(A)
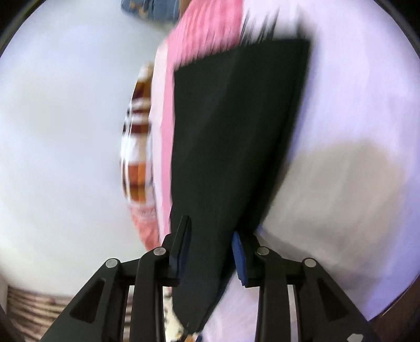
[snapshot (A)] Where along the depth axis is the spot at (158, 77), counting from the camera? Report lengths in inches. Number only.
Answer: 15.4
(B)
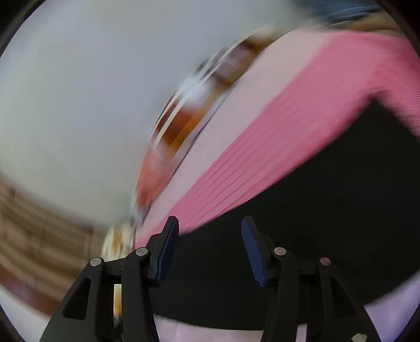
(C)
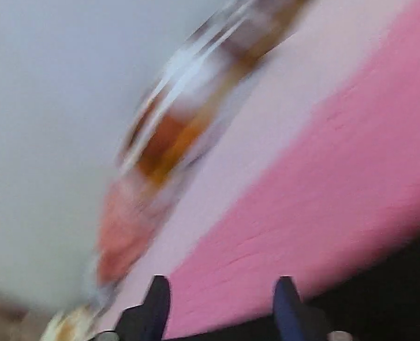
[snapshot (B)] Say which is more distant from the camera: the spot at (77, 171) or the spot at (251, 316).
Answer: spot at (77, 171)
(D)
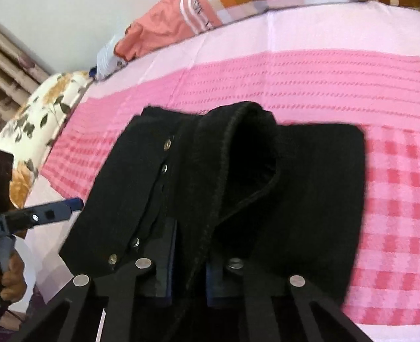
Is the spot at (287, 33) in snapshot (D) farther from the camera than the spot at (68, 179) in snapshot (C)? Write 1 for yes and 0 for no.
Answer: 0
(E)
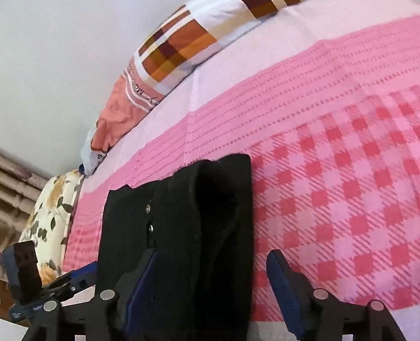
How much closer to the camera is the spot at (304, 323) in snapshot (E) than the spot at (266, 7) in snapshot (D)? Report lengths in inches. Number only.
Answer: 10.3
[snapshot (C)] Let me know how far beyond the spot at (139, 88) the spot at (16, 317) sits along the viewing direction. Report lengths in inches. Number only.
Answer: 16.2
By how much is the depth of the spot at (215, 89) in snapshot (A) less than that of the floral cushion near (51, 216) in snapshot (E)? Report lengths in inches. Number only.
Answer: 23.0
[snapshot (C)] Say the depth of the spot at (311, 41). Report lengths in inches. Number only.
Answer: 13.7
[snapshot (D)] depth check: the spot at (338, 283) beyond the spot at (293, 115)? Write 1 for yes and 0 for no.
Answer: 0
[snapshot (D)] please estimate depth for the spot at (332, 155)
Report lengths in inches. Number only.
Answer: 5.6
